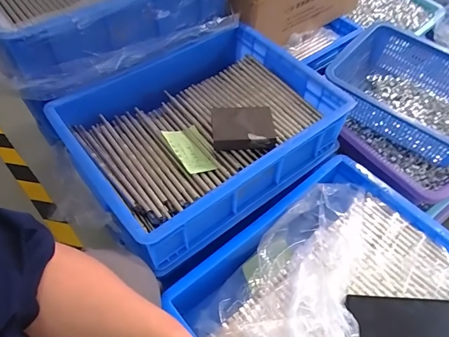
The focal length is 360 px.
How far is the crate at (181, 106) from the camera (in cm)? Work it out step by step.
Endpoints: (126, 246), (343, 91)
Actual span ≈ 44.9 cm
Span in pixels = √((343 - 126)² + (246 - 91)²) = 267 px
Distance = focal length · actual span / span in pixels = 360 · 44.9 / 267 = 60.5 cm
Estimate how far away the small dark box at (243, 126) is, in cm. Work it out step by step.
Endpoints: (212, 128), (274, 128)
Actual span ≈ 10.0 cm
Span in pixels = 274 - 212 = 62 px
Distance = focal length · actual span / span in pixels = 360 · 10.0 / 62 = 58.1 cm
